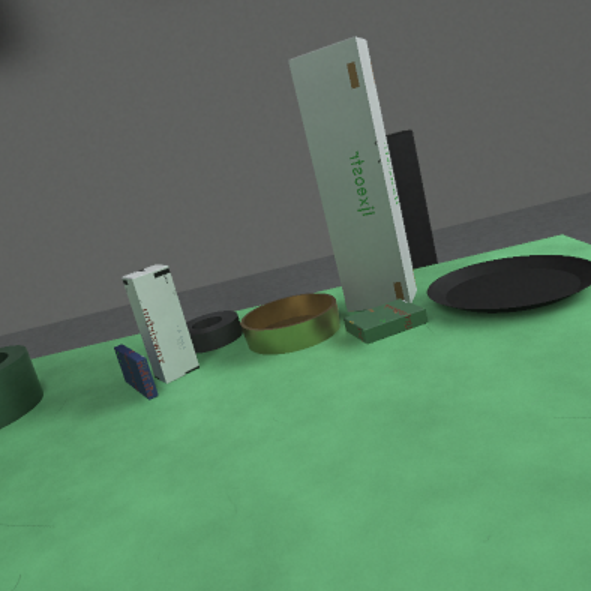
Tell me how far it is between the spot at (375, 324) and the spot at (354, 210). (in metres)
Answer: 0.11
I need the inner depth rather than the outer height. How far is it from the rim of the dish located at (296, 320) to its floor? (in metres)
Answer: 0.02
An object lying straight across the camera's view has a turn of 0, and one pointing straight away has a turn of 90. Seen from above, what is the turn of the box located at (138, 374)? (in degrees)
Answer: 54
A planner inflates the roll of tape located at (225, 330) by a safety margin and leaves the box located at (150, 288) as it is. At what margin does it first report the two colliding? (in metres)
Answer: 0.02
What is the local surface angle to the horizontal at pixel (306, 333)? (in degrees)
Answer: 86
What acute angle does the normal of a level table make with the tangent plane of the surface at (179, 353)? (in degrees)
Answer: 0
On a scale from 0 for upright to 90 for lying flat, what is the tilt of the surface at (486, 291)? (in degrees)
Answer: 90
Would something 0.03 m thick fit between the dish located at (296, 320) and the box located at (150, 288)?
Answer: Yep
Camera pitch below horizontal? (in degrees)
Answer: 16
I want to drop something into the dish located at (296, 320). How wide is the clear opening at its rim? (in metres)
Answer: 0.08
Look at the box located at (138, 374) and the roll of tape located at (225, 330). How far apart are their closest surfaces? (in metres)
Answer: 0.06
